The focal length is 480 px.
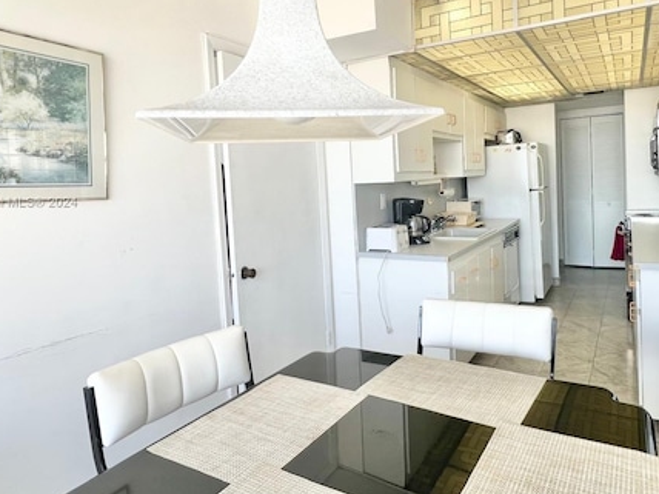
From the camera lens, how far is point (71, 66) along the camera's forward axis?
1.86 meters

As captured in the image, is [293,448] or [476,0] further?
[476,0]

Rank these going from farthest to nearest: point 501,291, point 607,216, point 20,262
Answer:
point 607,216
point 501,291
point 20,262

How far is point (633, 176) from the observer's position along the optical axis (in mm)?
4841

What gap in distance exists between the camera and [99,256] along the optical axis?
2.00m

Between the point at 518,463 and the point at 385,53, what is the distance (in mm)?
2472

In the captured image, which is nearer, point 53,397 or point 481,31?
point 53,397

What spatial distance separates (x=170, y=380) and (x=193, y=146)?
1127mm

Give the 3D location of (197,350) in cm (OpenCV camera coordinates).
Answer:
(-45, 35, 176)

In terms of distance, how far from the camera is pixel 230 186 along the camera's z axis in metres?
2.53

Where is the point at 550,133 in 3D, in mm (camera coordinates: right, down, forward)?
(2561, -1319, 5231)

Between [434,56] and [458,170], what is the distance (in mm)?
1419

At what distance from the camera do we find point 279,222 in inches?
112

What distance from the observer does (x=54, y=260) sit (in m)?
1.86

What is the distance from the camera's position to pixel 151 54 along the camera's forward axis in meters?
2.15

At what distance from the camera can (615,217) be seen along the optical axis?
5882 mm

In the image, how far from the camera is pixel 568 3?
7.54 ft

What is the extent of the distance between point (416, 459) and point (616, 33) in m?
2.69

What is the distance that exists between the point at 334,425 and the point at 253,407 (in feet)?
0.90

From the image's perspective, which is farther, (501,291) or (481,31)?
(501,291)

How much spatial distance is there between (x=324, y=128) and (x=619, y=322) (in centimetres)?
392

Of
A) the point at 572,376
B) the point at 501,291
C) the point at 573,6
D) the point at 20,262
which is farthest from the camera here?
the point at 501,291

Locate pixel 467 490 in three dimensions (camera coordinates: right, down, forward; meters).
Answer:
(0.29, 0.50, 1.02)
